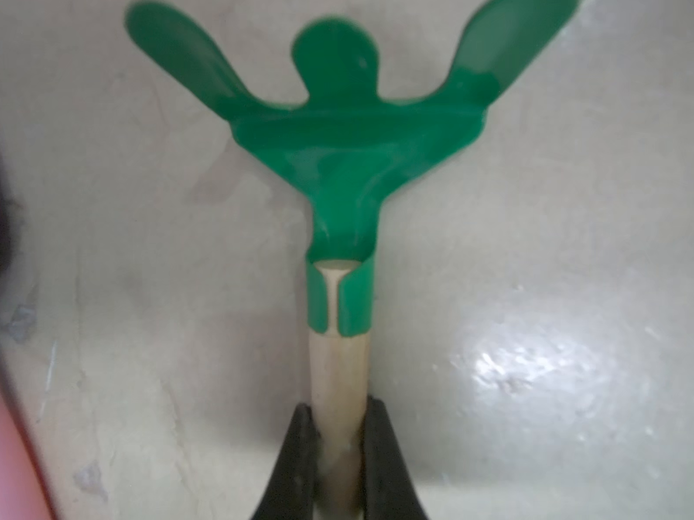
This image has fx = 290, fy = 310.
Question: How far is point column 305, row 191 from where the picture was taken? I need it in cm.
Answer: The camera is 7.8 cm from point column 305, row 191.

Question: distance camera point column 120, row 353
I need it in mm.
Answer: It's roughly 111 mm from the lens.

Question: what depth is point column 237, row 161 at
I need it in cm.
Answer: 9.0 cm, roughly.

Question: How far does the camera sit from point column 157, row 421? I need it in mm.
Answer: 112 mm from the camera.

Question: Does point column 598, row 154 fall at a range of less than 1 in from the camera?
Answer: no

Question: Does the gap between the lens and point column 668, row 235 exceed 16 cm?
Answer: no

